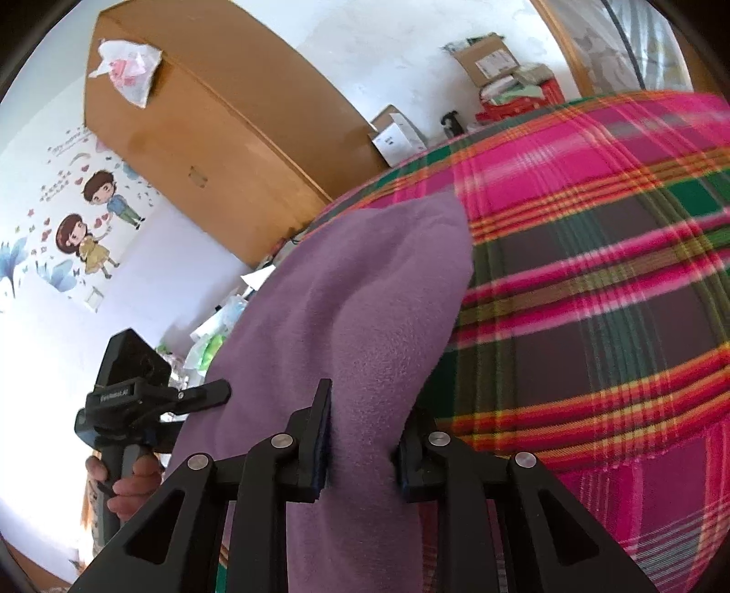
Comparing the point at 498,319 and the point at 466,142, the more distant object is the point at 466,142.
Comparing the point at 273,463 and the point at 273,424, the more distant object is the point at 273,424.
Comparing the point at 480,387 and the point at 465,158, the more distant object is the point at 465,158.
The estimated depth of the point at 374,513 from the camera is seven centimetres.
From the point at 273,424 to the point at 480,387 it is eleven centimetres.
